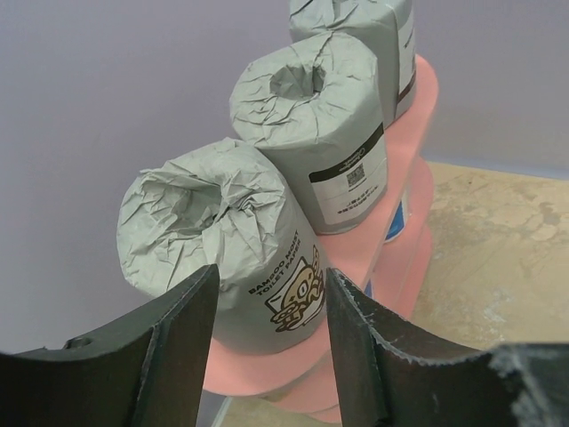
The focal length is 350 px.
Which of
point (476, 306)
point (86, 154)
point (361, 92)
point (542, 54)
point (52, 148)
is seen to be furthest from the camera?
point (476, 306)

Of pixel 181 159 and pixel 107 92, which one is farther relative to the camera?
pixel 107 92

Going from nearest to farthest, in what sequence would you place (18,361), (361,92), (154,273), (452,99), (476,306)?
(18,361) < (154,273) < (361,92) < (476,306) < (452,99)

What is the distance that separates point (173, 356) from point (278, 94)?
0.19m

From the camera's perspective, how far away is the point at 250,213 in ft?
0.57

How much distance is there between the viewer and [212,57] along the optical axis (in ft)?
1.43

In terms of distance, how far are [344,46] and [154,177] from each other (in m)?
0.15

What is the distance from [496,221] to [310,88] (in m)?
0.53

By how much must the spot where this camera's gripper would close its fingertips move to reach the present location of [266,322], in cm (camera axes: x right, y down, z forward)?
(-0.6, 3.7, 5.2)

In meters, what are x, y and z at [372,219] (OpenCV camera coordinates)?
(0.067, 0.002, 0.283)

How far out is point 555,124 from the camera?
55.4 centimetres

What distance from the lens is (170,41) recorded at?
0.38 m

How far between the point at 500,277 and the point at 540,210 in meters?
0.15

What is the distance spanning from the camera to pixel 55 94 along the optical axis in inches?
11.82

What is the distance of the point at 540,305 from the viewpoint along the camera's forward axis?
0.52m

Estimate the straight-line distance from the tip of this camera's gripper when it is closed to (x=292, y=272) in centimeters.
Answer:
4.2

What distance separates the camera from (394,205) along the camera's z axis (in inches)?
11.32

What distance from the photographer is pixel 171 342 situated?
87 mm

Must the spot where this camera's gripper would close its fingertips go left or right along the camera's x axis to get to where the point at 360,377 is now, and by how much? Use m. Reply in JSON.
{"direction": "right", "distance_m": 0.024}

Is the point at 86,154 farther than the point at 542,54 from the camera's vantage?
No

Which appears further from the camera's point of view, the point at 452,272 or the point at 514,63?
the point at 452,272

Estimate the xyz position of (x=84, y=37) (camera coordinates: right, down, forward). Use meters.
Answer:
(-0.185, -0.161, 0.308)

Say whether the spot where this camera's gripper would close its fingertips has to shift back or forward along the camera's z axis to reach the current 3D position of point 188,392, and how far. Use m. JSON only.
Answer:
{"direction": "back", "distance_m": 0.045}

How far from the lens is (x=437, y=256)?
61.4 centimetres

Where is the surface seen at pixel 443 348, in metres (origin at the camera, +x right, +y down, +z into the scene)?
(0.030, 0.026, 0.067)

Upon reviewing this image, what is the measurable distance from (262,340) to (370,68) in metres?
0.18

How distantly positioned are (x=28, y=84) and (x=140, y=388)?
317mm
